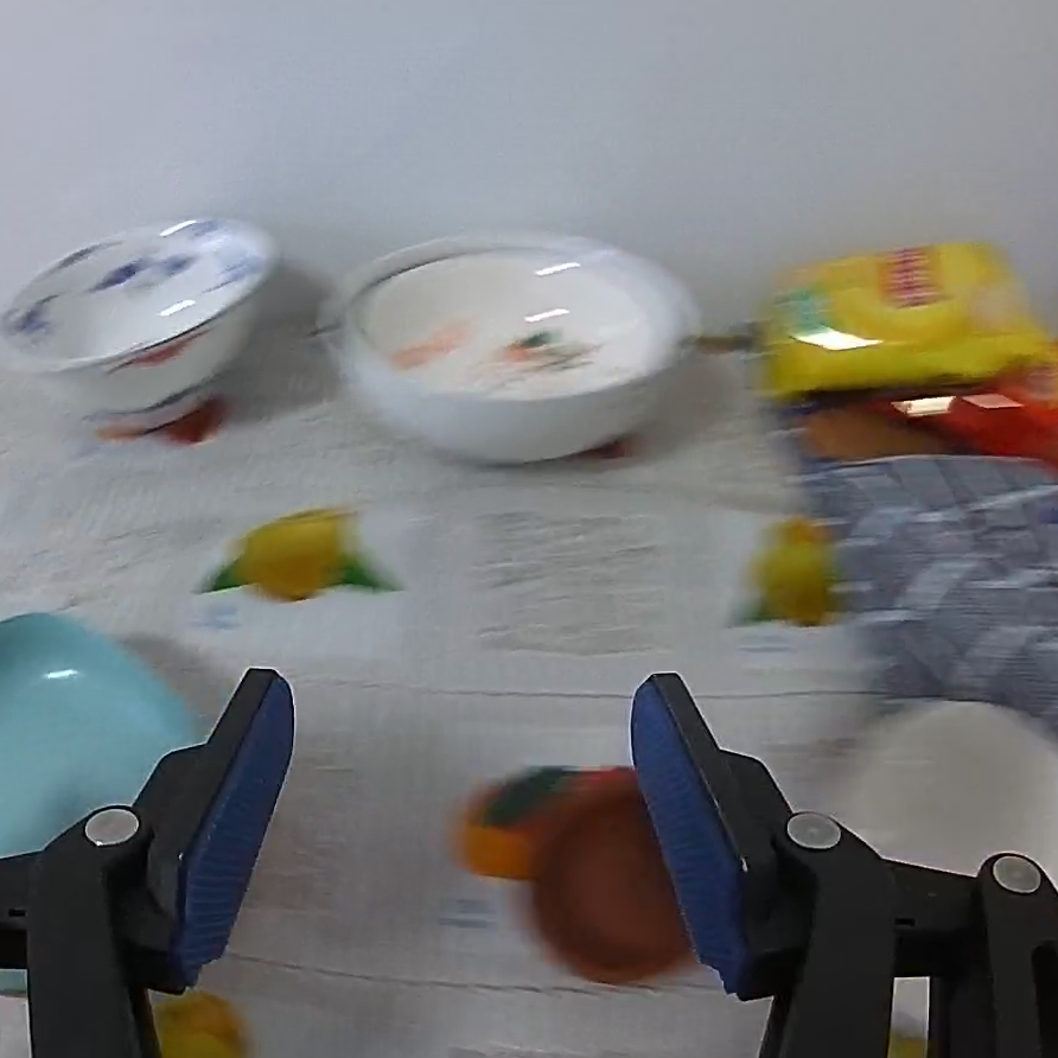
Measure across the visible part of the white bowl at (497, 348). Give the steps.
Physical span ~ 18.3 cm
Edges: (335, 348), (689, 348)
Apparent span = 689 - 335 = 354 px
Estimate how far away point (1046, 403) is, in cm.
34.6
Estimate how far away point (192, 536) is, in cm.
35.4
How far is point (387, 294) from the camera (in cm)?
43.6
